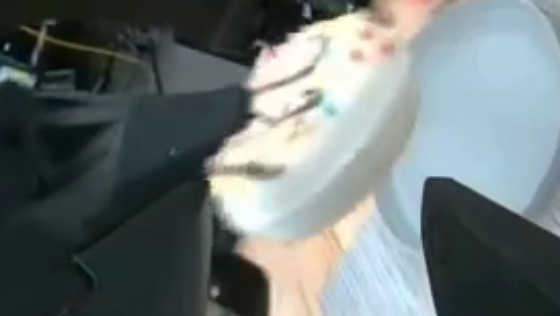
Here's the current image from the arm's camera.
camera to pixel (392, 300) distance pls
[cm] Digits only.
54.7
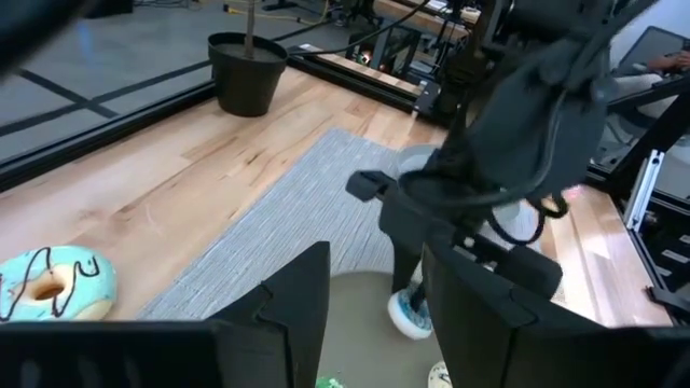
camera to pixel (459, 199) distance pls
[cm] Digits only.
21.2
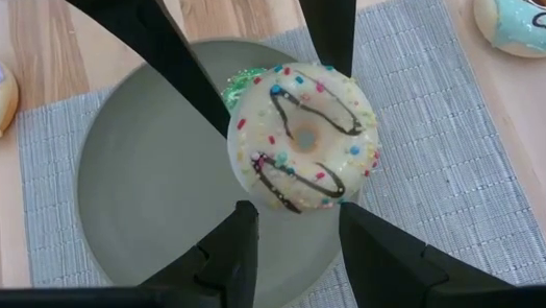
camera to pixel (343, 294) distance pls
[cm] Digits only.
22.8
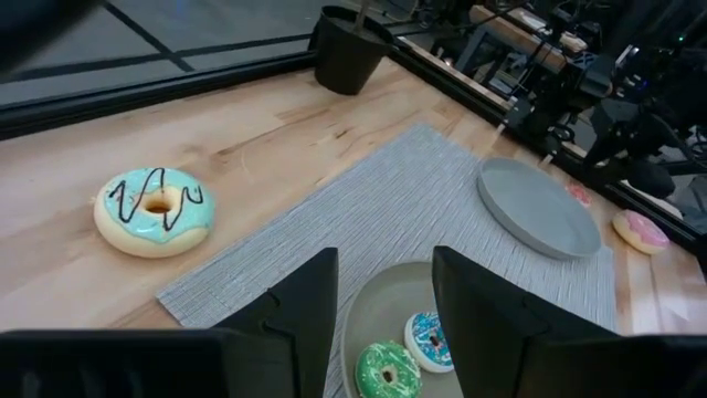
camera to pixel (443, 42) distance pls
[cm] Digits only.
307.8
